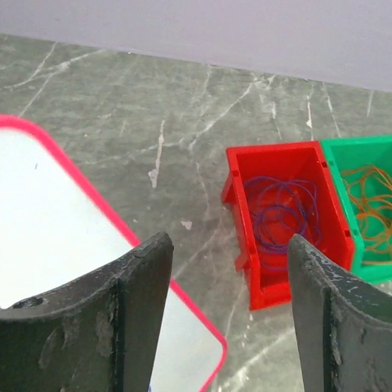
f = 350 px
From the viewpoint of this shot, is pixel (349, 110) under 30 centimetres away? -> No
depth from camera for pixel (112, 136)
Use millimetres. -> I'd estimate 490 millimetres.
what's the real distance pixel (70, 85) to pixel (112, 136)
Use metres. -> They're about 0.102 metres apart.
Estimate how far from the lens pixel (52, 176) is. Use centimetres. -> 20.0 centimetres, roughly.
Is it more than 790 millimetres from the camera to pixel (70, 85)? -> No
